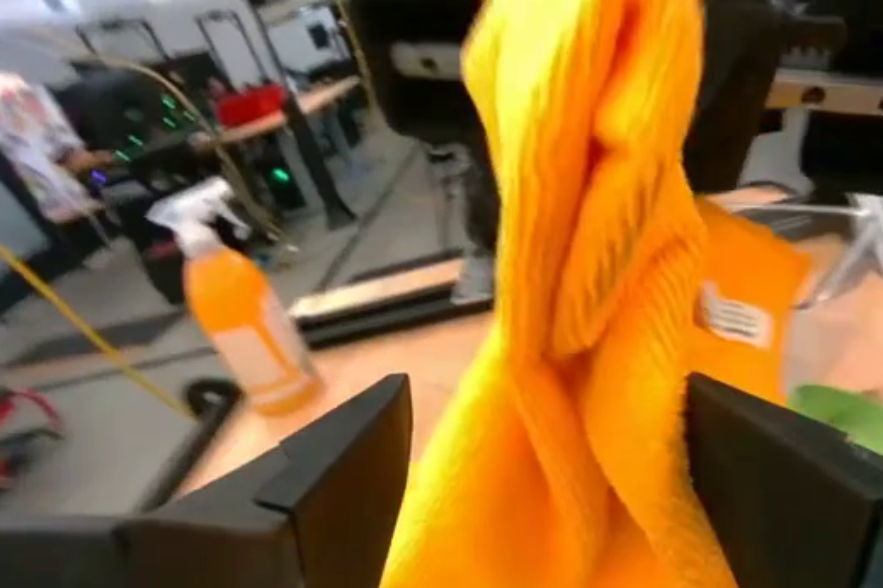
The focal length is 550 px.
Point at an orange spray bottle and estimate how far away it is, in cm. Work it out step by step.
Pixel: (239, 313)
Edge pixels: (182, 193), (288, 412)
Size in pixels = √((288 − 182)² + (412 − 193)²) = 243 px
Real size ≈ 26.1 cm
Distance = focal length × real size ÷ size in pixels = 550 × 26.1 ÷ 243 = 59.1 cm
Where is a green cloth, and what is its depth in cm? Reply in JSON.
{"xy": [873, 427], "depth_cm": 34.5}
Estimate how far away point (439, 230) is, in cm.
363.0
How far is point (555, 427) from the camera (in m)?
0.101
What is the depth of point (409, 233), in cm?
375.4
